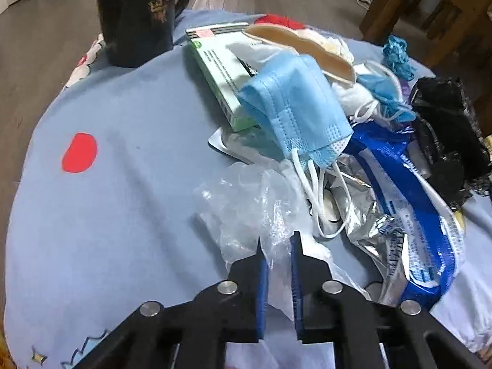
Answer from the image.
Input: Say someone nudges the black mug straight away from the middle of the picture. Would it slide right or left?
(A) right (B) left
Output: B
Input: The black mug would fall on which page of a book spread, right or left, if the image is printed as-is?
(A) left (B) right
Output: A
